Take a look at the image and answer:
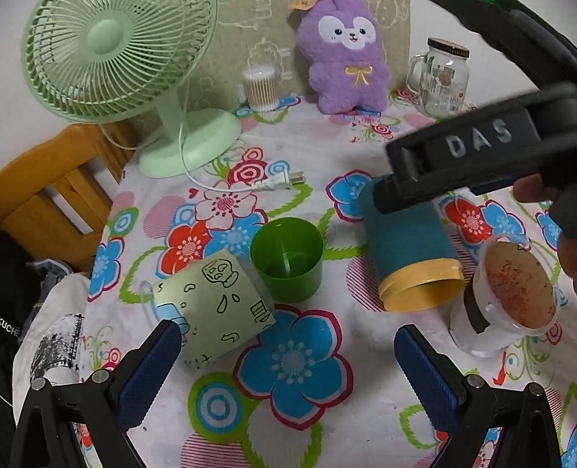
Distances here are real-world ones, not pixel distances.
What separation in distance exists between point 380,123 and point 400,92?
16.6 cm

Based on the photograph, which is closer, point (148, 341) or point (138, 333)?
point (148, 341)

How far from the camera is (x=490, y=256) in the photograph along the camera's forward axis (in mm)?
139

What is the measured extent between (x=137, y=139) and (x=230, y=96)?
19.7cm

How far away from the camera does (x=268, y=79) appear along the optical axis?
0.357 m

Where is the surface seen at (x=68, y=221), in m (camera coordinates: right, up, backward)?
(-0.575, 0.044, -0.488)

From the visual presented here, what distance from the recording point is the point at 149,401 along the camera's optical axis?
6.9 cm

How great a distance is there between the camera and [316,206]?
25.6 cm

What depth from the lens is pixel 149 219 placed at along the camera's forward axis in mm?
275

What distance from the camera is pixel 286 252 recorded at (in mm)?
210

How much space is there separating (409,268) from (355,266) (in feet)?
0.219

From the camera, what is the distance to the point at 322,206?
10.06 inches

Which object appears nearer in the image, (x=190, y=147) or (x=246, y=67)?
(x=190, y=147)

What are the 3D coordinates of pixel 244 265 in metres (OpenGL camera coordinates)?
(-0.027, -0.019, -0.155)

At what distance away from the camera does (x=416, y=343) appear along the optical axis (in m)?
0.087

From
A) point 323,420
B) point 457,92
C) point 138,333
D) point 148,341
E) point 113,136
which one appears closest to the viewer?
point 148,341

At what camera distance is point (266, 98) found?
0.384 m

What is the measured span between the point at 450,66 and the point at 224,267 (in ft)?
1.405

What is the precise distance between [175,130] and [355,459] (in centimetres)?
42.3

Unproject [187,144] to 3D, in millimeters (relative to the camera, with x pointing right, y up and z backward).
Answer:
(-141, 127, -326)

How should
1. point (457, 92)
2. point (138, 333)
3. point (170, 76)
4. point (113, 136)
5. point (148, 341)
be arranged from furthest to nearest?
1. point (113, 136)
2. point (457, 92)
3. point (170, 76)
4. point (138, 333)
5. point (148, 341)

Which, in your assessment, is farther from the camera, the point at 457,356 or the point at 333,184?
the point at 333,184

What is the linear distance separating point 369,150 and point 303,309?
0.725 feet
